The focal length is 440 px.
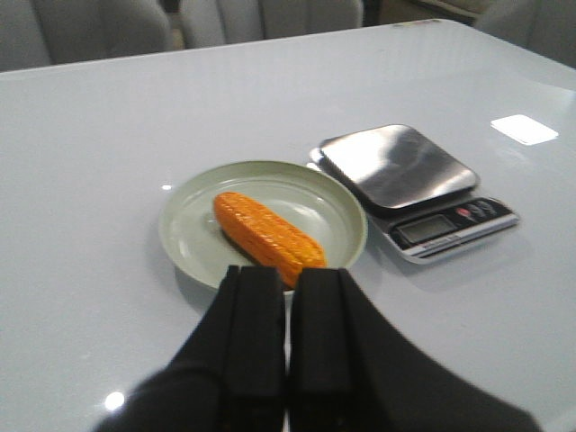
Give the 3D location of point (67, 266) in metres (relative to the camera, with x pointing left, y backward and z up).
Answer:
(0.203, -0.407, -0.065)

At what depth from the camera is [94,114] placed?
63.6 cm

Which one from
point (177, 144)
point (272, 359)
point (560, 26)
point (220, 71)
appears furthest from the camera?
point (560, 26)

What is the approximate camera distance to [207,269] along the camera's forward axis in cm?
39.5

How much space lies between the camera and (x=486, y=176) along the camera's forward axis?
547 millimetres

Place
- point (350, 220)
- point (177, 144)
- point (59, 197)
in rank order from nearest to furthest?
point (350, 220) < point (59, 197) < point (177, 144)

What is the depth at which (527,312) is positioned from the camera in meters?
0.39

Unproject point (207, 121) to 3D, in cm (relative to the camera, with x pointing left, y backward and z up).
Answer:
(11.7, -63.5, 10.8)

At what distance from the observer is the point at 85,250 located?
42.2 cm

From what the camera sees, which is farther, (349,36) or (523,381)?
(349,36)

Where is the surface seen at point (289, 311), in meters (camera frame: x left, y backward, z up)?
(-0.001, -0.389, -0.102)

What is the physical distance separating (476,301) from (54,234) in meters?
0.40

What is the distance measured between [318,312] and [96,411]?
0.915ft

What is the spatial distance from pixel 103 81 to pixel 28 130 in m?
0.17

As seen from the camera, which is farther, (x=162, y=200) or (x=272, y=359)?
(x=162, y=200)

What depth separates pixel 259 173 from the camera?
19.79 inches

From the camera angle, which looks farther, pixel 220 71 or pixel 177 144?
pixel 220 71

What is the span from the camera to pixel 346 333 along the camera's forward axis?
0.09m

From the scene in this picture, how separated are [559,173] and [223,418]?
60.8 cm

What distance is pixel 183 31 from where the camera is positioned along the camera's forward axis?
102.4 centimetres

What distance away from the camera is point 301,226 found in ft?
1.48

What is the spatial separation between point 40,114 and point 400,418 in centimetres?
69.4

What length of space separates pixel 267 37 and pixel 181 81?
54.2 centimetres
